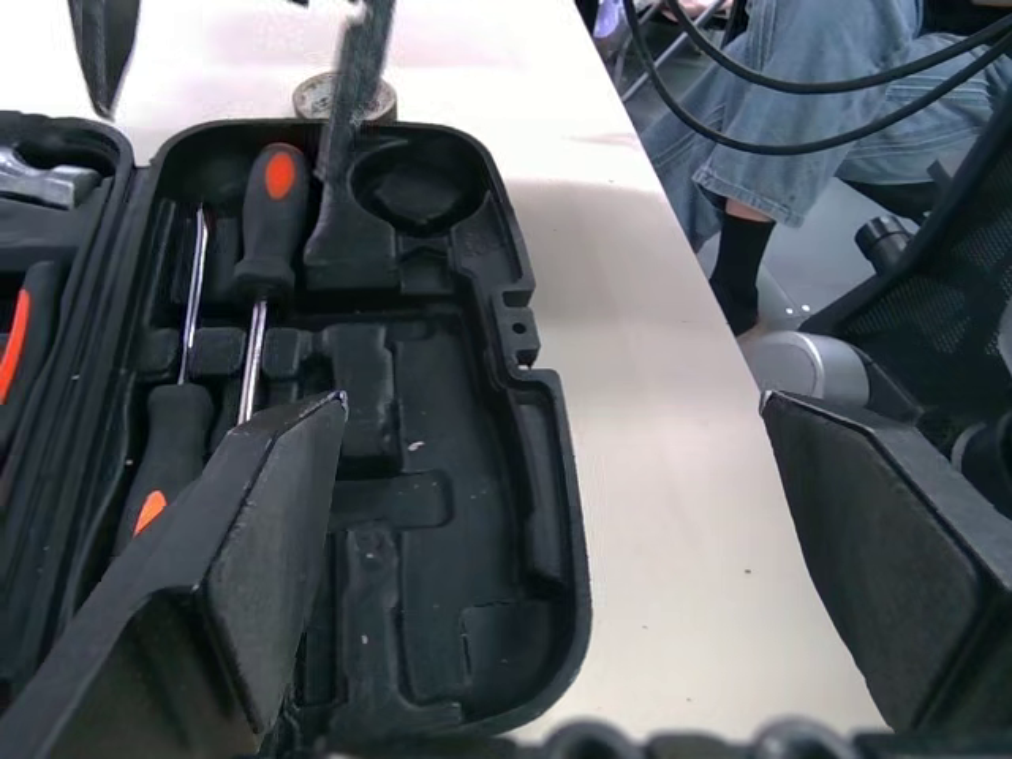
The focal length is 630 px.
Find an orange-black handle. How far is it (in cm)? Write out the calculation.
Position in the image: (275, 204)
Edges: (244, 220), (304, 228)
Span in pixels = sqrt((304 - 244)**2 + (228 - 220)**2) = 61 px
Actual span ~ 2.3 cm
Depth = focal length * actual span / span in pixels = 630 * 2.3 / 61 = 23.8 cm
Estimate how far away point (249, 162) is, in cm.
26.7
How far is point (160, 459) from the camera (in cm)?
17.9
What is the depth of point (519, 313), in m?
0.22
